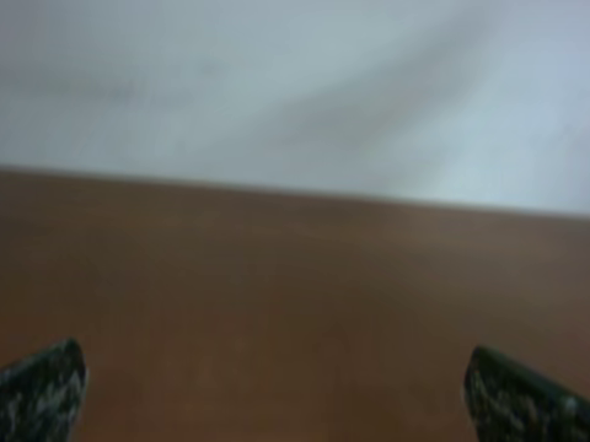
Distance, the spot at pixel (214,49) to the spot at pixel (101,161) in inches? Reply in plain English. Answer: approx 9.4 inches
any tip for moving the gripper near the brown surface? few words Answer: Approach slowly, avoid scraping it.
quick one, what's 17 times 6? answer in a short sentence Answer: 17 times 6 is 102.
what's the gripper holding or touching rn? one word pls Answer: Nothing
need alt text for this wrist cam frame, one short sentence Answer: Blurry view of a plain brown surface below a pale background, with dark gripper fingertips in the lower corners.
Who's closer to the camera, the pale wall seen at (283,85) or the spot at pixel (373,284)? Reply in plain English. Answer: The spot at pixel (373,284) is the nearer one.
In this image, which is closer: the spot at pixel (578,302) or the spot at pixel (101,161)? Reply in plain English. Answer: Going with the spot at pixel (578,302).
